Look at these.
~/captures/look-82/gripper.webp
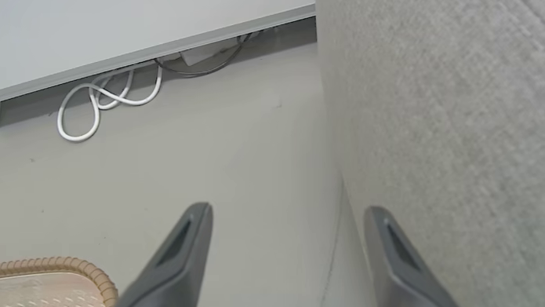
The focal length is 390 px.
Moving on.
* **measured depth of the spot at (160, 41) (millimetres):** 645
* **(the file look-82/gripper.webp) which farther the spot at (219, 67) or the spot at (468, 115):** spot at (219, 67)
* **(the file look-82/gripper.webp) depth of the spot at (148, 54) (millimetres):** 659
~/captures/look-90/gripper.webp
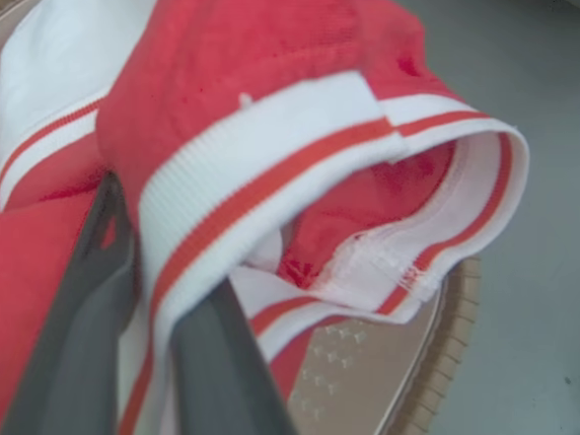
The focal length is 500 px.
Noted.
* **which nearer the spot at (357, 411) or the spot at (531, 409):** spot at (357, 411)
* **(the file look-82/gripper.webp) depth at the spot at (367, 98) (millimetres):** 202
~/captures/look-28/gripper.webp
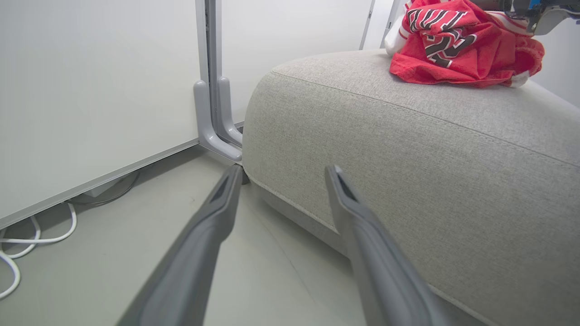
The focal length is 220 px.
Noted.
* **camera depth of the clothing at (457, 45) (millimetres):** 282
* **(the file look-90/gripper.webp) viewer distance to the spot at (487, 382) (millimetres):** 369
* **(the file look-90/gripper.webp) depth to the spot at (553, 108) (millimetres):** 403
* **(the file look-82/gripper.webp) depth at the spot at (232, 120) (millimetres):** 609
